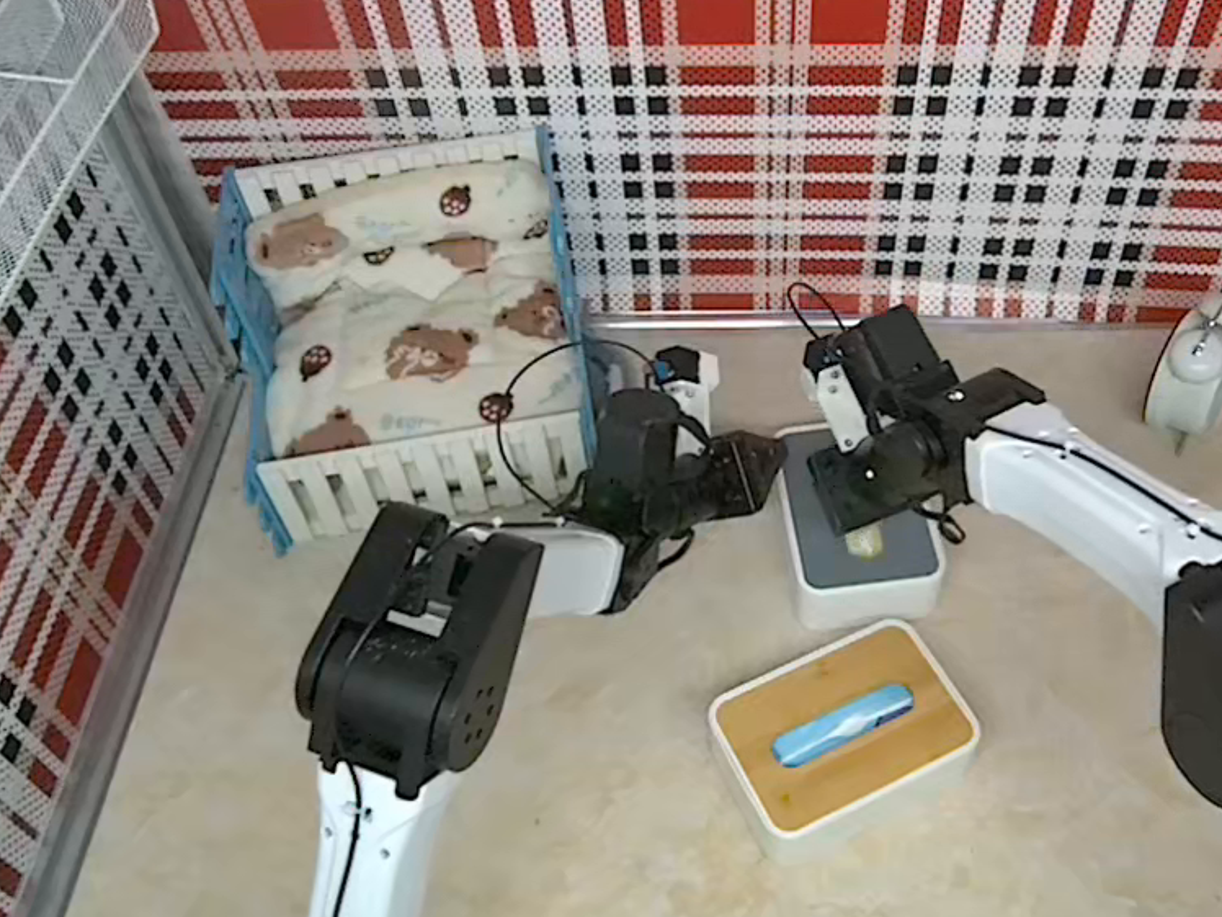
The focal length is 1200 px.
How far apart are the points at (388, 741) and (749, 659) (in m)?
0.428
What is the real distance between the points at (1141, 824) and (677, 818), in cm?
35.3
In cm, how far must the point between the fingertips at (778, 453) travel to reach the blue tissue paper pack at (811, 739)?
26.9
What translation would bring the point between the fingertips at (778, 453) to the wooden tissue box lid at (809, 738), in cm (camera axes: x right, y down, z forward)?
1.9, 21.2, -16.3
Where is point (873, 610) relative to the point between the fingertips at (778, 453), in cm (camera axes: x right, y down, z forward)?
7.7, 13.0, -6.4
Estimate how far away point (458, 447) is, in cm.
102.9
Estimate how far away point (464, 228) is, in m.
1.117
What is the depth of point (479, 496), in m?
1.071
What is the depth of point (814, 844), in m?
0.853
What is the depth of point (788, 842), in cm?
85.7
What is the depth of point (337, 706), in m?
0.610
